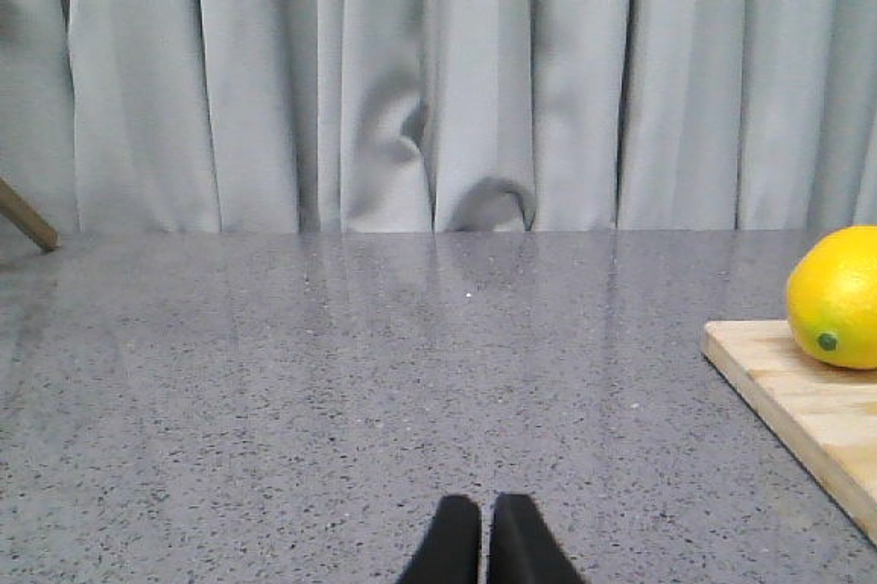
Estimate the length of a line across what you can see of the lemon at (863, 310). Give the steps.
Real size ≈ 7.2 cm
Edge pixels: (863, 225), (863, 368)
Apparent size = 368 - 225 = 143 px
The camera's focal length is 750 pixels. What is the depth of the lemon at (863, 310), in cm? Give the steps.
Depth = focal length · real size / apparent size = 750 · 7.2 / 143 = 37.8 cm
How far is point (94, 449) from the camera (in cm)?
33.8
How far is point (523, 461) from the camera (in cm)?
32.7
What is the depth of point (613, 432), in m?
0.352
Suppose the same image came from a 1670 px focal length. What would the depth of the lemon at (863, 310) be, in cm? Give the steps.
Depth = focal length · real size / apparent size = 1670 · 7.2 / 143 = 84.1 cm
